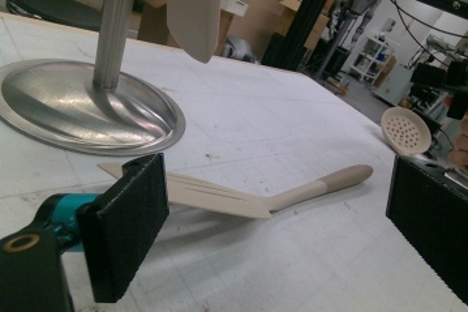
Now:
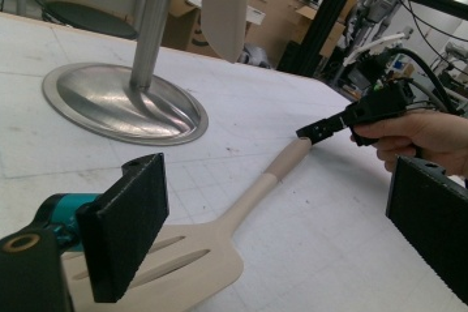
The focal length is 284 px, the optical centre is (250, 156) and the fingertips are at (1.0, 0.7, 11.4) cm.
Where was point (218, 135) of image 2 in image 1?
[196, 139]
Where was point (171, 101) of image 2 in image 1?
[143, 102]
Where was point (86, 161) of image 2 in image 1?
[34, 180]
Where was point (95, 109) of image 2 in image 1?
[50, 114]
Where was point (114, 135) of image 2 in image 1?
[71, 145]
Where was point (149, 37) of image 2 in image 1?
[112, 30]
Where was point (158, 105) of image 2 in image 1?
[127, 107]
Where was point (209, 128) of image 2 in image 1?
[186, 132]
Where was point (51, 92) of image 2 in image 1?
out of view
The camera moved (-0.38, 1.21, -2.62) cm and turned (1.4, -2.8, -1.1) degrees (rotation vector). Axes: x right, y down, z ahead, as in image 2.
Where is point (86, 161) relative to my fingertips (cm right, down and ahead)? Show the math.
Same point in image 1: (34, 180)
Lens distortion: small
Without the rotation = (34, 180) rotated by (-1.4, 2.8, 1.1) degrees = (54, 182)
Shift in x = 54 − 86 = -32 px
Pixels from centre = 54 − 250 = -196 px
Depth = (focal length × move right − pixels from centre × move ahead) ÷ shift = (284 × (-0.38) − (-196) × (-2.62)) ÷ (-32) = (-107.92 − 513.52) ÷ (-32) = -621.44 ÷ (-32) = 19.4 cm
Right of the camera = (x − centre x) × depth ÷ focal length = (86 − 250) × 19.4 ÷ 284 = -11.2 cm
Down from the camera = (y − centre y) × depth ÷ focal length = (161 − 156) × 19.4 ÷ 284 = 0.3 cm
From the fingertips = (right, down, depth) − fingertips = (-11.2, 0.3, 19.4) − (1.0, 0.7, 11.4) = (-12.2, -0.4, 8.0) cm
Is that point where the fingertips would close? no
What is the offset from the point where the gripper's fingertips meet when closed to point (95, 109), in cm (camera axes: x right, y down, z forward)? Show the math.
Same point in image 1: (50, 114)
Lens distortion: small
Without the rotation = (50, 114) rotated by (-1.4, 2.8, 1.1) degrees = (71, 119)
Shift in x = 71 − 95 = -24 px
Pixels from centre = 71 − 250 = -179 px
Depth = (focal length × move right − pixels from centre × move ahead) ÷ shift = (284 × (-0.38) − (-179) × (-2.62)) ÷ (-24) = (-107.92 − 468.98) ÷ (-24) = -576.9 ÷ (-24) = 24.0 cm
Right of the camera = (x − centre x) × depth ÷ focal length = (95 − 250) × 24.0 ÷ 284 = -13.1 cm
Down from the camera = (y − centre y) × depth ÷ focal length = (109 − 156) × 24.0 ÷ 284 = -4.0 cm
From the fingertips = (right, down, depth) − fingertips = (-13.1, -4.0, 24.0) − (1.0, 0.7, 11.4) = (-14.1, -4.7, 12.6) cm
Is that point where the fingertips would close? no
